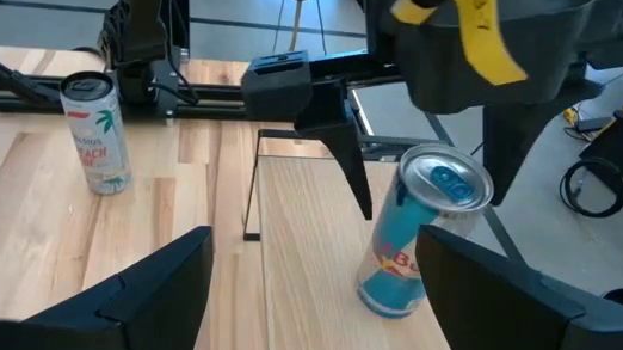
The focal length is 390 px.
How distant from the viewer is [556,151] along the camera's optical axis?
2.350 meters

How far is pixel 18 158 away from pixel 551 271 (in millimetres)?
1900

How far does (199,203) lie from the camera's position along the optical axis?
517 millimetres

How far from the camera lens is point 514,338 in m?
0.072

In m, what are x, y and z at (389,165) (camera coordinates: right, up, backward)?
(0.083, 0.010, -0.425)

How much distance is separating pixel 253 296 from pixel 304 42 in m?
2.417

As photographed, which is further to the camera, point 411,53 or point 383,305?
point 383,305

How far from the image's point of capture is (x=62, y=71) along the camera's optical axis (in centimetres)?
63.9

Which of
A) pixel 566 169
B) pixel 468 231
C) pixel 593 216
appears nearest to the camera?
pixel 468 231

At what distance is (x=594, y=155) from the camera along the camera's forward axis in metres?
2.153

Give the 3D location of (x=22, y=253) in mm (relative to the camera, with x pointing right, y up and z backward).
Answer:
(-330, -90, -416)

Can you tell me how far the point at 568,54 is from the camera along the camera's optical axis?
0.426 ft

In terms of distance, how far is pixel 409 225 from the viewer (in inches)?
9.29

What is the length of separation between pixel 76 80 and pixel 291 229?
29.3 centimetres

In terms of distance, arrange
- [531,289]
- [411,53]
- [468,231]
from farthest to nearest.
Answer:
[468,231] → [411,53] → [531,289]

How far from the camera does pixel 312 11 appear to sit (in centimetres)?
298.7

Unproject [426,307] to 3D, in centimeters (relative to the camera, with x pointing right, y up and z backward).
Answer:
(9.2, -10.6, -31.9)

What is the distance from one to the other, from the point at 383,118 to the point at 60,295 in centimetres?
200.2

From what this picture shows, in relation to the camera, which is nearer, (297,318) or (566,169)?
(297,318)

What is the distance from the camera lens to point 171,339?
0.076 meters

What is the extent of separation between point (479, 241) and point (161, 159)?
1.543 metres

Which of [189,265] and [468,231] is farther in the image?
[468,231]

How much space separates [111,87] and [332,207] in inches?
10.72
